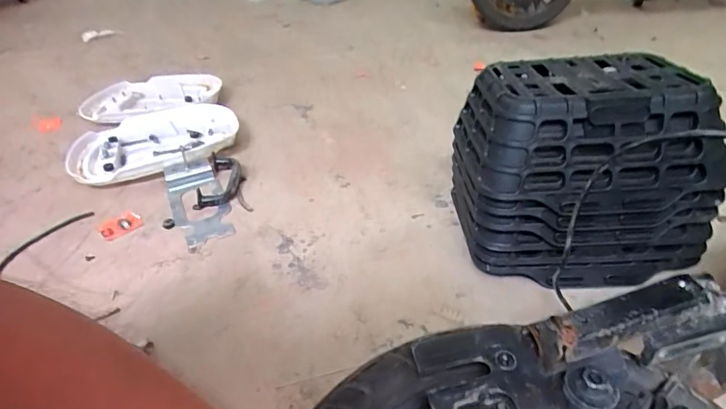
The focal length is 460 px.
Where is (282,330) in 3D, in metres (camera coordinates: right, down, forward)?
(-0.108, 0.169, 0.621)

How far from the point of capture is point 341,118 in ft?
3.47

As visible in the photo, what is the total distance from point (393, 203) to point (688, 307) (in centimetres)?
55.8

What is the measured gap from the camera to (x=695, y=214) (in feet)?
1.94

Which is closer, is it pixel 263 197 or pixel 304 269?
pixel 304 269

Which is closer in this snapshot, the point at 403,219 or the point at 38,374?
the point at 38,374

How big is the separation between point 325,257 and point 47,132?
81.4cm

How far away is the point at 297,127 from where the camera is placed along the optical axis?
1.07 metres

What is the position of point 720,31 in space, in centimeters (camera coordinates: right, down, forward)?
(107.3, -51.9, 139.8)

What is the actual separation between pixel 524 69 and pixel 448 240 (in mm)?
279

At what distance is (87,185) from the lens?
2.913 feet

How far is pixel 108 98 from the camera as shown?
113.3 cm

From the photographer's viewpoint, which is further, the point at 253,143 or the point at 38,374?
the point at 253,143

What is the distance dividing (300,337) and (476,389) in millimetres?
371

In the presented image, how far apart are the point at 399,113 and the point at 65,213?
2.627 feet

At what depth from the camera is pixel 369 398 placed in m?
0.30

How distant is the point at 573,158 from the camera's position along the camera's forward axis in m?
0.57

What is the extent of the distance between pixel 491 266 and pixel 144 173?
2.179 feet

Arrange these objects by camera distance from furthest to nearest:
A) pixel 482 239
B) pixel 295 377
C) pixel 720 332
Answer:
pixel 482 239 > pixel 295 377 > pixel 720 332

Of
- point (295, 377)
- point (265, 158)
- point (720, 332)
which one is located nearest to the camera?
point (720, 332)

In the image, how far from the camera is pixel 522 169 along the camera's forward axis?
0.57 m

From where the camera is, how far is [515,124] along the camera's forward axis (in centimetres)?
55.7

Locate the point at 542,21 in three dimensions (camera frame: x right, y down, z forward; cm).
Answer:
(61.1, -62.3, 157.4)
